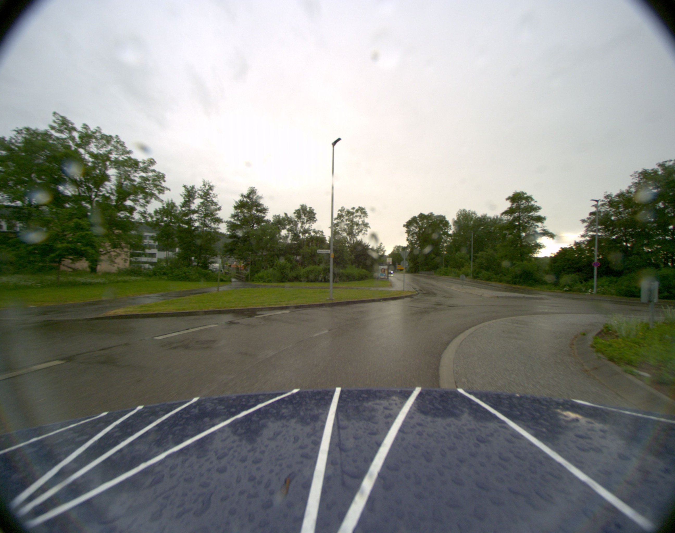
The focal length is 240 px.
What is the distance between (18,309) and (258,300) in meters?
9.45

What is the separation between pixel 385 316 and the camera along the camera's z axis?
935cm

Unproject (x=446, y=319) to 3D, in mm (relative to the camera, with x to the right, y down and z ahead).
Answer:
(4049, 1887, 8939)

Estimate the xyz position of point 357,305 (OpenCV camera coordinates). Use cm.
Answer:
(92, 180, 1185)

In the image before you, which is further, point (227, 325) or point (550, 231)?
point (550, 231)

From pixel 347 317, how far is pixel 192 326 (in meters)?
5.31

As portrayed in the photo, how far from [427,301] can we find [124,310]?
51.7 ft

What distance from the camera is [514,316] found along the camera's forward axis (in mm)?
9802

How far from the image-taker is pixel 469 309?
38.7ft

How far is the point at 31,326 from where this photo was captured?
299 inches

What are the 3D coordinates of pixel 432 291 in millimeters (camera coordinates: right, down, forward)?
(9247, 2205, 23350)

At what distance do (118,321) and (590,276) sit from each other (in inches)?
1523

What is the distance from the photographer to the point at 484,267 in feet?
124

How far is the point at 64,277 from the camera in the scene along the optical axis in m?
19.4

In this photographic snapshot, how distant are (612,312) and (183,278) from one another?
113ft

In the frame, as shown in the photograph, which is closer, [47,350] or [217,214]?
[47,350]

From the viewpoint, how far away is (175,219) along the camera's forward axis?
3377 centimetres

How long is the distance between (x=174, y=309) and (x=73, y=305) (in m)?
6.09

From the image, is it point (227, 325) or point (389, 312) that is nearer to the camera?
point (227, 325)

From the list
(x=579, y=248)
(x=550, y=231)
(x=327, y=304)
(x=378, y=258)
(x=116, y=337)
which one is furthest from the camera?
(x=378, y=258)

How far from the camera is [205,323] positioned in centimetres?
785

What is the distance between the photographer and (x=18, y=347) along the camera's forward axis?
5.35 m

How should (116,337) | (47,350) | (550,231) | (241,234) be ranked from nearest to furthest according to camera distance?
1. (47,350)
2. (116,337)
3. (550,231)
4. (241,234)
